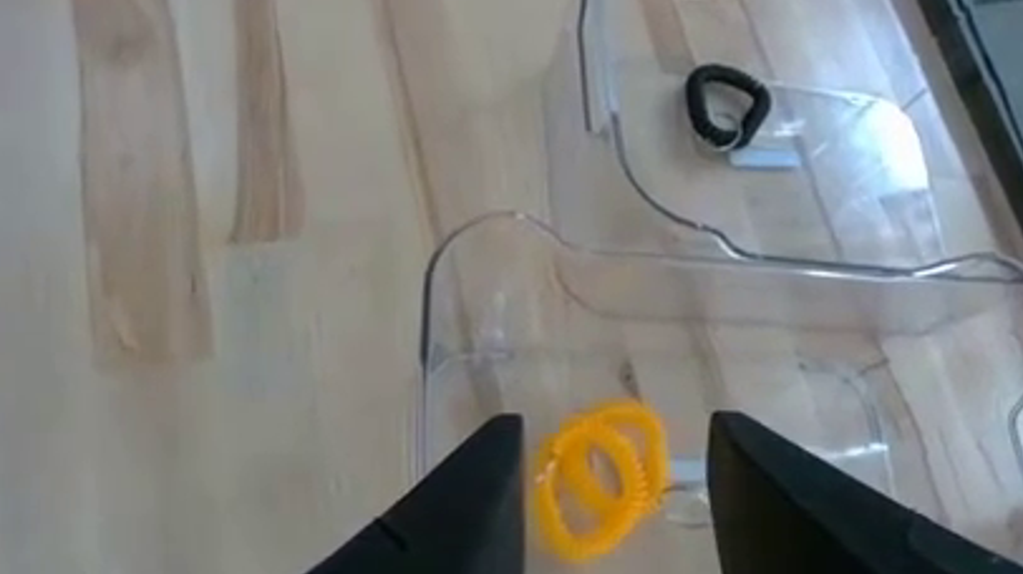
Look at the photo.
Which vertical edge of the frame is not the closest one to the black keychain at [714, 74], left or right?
Left.

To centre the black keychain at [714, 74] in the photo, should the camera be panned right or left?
Right.

